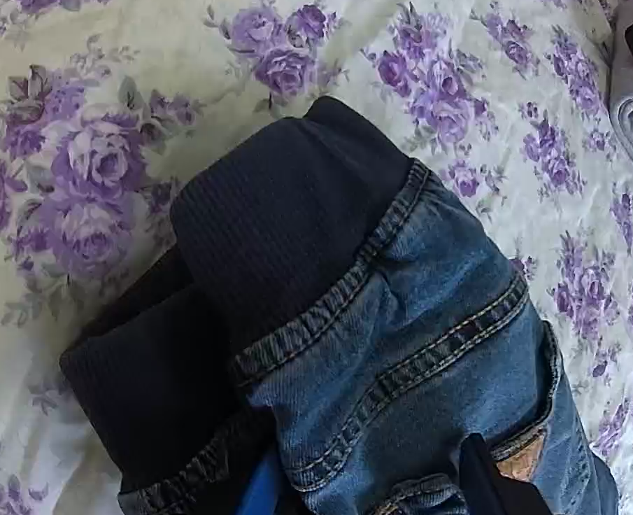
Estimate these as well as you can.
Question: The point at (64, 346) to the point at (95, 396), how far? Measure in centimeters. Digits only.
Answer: 2.4

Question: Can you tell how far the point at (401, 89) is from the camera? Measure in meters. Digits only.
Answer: 0.175

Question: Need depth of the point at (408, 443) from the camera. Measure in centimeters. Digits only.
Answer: 10.1

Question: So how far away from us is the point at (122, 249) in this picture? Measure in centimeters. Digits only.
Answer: 11.4

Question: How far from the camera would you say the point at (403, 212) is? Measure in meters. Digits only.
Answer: 0.110

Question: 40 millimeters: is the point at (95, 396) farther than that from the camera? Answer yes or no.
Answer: yes

